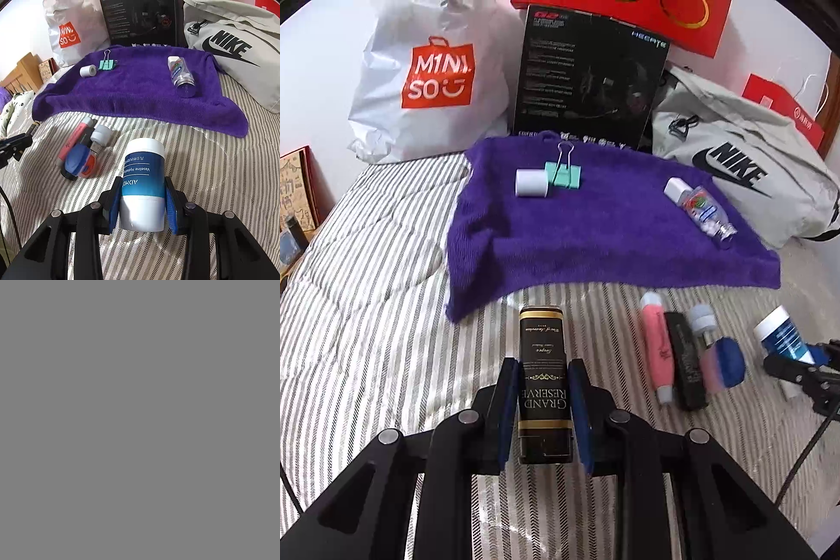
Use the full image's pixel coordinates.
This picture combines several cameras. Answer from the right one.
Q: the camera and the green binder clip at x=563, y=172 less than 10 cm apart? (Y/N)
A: N
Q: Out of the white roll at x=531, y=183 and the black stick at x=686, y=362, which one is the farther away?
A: Of the white roll at x=531, y=183 and the black stick at x=686, y=362, the camera is farther from the white roll.
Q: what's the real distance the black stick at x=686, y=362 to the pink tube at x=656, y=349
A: The direct distance between the black stick at x=686, y=362 and the pink tube at x=656, y=349 works out to 2.6 cm.
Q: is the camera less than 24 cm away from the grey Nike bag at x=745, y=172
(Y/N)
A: N
